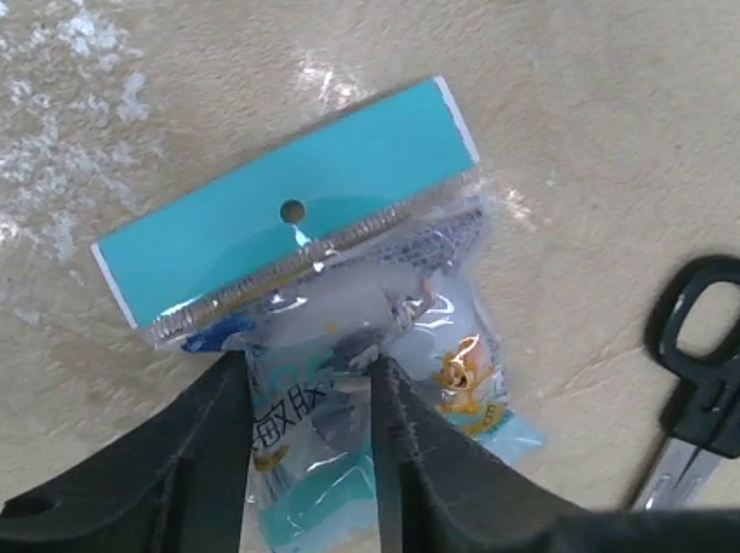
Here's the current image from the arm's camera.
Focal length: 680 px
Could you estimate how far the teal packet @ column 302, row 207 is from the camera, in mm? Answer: 140
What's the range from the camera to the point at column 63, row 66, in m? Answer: 0.126
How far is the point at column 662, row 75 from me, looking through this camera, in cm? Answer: 15.1
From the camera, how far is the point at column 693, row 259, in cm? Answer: 16.7
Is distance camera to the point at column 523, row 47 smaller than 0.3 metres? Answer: yes
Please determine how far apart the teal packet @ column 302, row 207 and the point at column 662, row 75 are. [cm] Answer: 8.6
